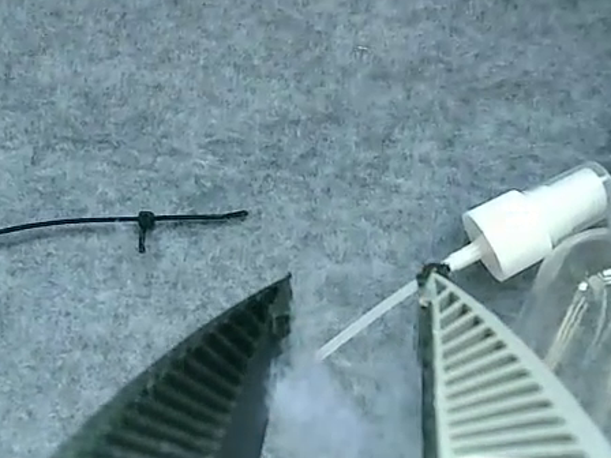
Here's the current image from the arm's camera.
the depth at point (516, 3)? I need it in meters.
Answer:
Approx. 0.200 m.
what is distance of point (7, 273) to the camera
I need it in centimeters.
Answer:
Approx. 21.4 cm.
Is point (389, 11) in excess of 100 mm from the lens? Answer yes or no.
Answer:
Yes.
